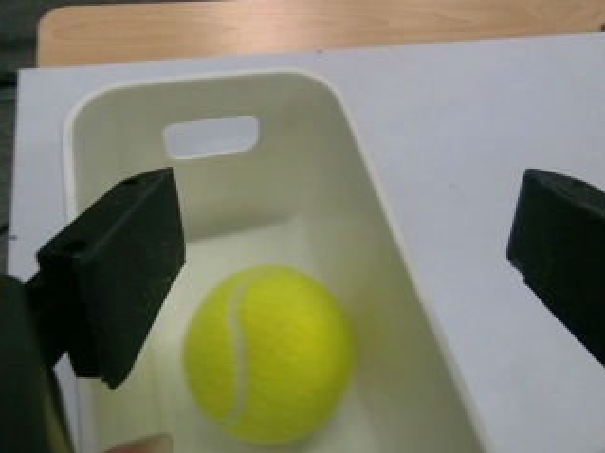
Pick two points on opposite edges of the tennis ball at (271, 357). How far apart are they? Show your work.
True size ≈ 6.4 cm
Edge pixels: (200, 309), (337, 401)
Size in the image = √((337 − 200)² + (401 − 309)²) = 165 px
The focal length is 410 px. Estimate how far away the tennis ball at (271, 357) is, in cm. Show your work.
Distance = focal length × true size / size in the image = 410 × 6.4 / 165 = 15.9 cm
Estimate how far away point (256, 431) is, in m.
0.15
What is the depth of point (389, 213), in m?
0.14
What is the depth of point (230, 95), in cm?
16.8
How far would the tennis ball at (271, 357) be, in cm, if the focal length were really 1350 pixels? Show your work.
Distance = focal length × true size / size in the image = 1350 × 6.4 / 165 = 52.4 cm
